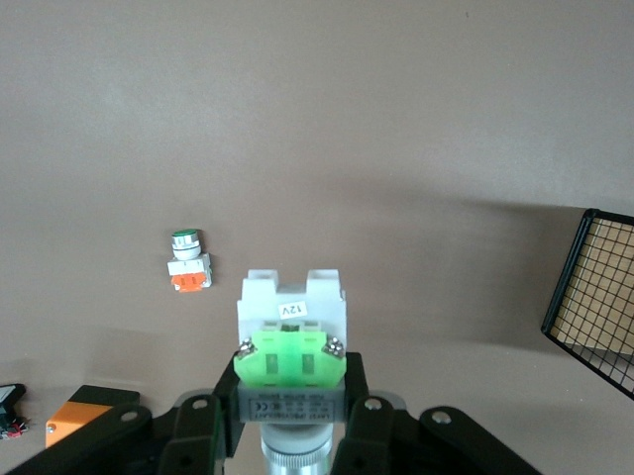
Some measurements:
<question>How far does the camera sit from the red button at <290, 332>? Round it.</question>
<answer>5in</answer>
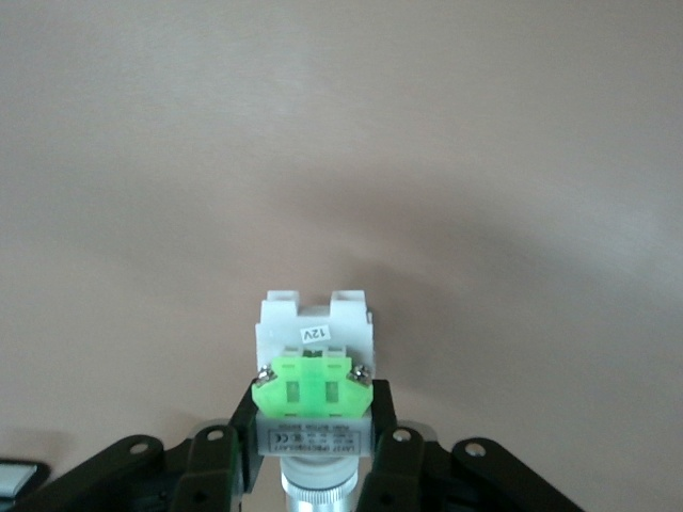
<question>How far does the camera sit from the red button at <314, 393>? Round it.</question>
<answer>5in</answer>
